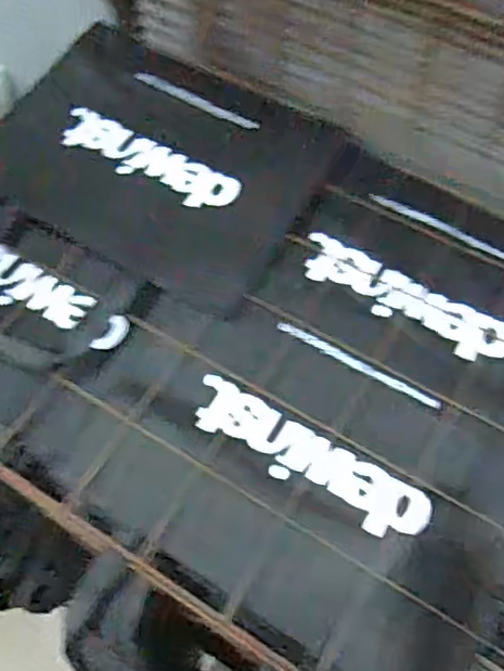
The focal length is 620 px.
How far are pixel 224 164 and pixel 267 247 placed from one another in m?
0.160

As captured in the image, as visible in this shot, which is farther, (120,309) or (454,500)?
(120,309)

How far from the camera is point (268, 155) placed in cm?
90.8

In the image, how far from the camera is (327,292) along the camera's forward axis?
0.830 meters

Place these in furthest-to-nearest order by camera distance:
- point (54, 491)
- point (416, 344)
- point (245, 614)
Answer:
1. point (416, 344)
2. point (54, 491)
3. point (245, 614)

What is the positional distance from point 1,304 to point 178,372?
0.861ft

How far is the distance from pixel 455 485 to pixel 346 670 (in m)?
0.225

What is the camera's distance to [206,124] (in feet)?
3.138

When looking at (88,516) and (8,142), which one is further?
(8,142)

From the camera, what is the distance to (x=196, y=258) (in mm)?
849

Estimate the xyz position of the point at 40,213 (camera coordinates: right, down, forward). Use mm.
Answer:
(-305, -177, 898)

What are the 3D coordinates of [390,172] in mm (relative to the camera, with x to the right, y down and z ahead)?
(196, -230, 880)

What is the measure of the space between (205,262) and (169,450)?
0.869 ft

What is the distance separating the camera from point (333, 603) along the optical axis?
630 millimetres

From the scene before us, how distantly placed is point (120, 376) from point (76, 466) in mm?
118

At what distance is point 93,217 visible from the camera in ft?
2.912

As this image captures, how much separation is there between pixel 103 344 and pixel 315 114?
0.463 metres

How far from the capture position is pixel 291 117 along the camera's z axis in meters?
0.933

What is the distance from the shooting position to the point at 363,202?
2.910 ft

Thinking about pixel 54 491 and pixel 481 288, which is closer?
pixel 54 491

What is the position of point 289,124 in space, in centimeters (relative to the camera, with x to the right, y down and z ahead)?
(5.7, -31.6, 92.9)

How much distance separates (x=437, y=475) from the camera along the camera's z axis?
70.0 centimetres

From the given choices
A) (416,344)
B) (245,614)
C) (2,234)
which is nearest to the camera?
(245,614)
